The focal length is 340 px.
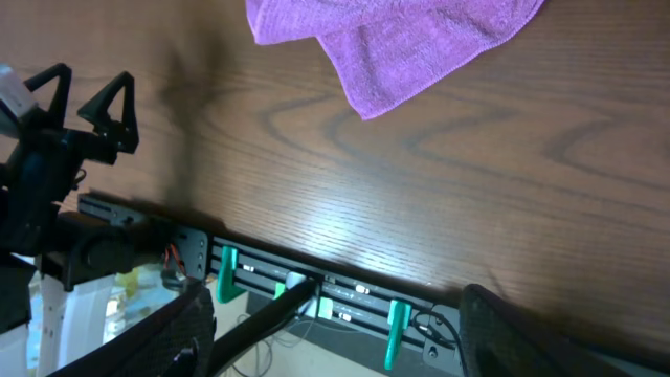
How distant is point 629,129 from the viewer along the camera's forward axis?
0.299 metres

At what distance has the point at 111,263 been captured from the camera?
39.7cm

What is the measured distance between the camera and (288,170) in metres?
0.439

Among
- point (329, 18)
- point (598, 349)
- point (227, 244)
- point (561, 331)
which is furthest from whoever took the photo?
point (227, 244)

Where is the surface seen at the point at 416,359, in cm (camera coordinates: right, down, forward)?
(9.5, 19.5, 38.1)

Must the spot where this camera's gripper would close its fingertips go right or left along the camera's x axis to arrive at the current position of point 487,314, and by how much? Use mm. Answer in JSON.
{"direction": "right", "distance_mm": 36}

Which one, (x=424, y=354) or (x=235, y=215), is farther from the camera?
(x=235, y=215)

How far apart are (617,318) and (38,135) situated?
577mm

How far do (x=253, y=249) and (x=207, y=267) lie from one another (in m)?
0.080

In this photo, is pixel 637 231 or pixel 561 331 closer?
pixel 637 231

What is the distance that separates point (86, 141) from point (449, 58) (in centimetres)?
38.4

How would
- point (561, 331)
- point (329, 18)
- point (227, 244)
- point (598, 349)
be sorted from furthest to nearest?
point (227, 244), point (329, 18), point (561, 331), point (598, 349)

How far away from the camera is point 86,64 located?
57.9cm

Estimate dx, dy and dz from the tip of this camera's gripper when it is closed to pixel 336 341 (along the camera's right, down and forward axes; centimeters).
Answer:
(0.6, 15.8, 32.8)

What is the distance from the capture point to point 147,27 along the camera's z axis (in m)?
0.515

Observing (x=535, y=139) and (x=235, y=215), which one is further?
(x=235, y=215)

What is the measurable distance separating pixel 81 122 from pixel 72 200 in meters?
0.147

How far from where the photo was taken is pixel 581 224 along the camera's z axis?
1.044ft

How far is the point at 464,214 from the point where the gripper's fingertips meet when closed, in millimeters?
299

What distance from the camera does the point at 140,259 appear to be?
0.448 meters

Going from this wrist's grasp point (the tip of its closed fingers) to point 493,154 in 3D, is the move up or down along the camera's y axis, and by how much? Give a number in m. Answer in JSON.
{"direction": "up", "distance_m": 0.068}

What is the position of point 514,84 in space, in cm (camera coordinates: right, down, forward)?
(18.0, -10.1, 33.2)

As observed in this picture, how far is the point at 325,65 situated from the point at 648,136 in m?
0.323

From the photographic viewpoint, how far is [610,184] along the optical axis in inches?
12.10

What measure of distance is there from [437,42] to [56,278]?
484 mm

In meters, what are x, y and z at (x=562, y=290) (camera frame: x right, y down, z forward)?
(0.225, 0.101, 0.328)

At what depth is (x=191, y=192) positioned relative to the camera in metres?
0.508
